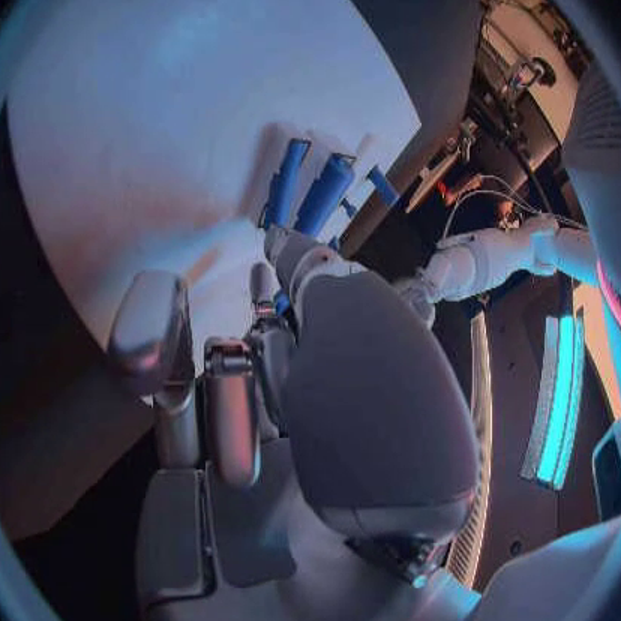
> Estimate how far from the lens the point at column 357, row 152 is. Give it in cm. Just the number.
17.3
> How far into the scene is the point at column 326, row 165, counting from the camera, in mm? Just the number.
120
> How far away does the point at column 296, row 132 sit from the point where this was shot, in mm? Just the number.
97
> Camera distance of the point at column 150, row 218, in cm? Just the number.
7.3
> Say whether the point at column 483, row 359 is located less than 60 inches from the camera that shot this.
No
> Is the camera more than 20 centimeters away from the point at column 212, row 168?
No
